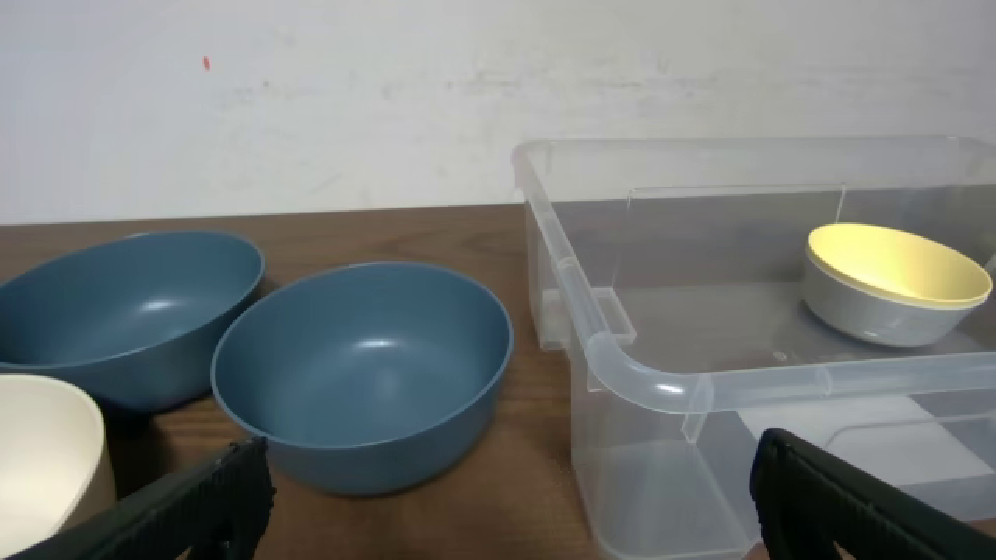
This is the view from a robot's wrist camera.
Looking at this photo directly, which side of the picture is the pale grey bowl near [883, 321] on, right or left?
=> right
Should someone behind the camera, looking the same way, grab the container near [673, 223] with their left or right hand to avoid reaching across their body?
=> right
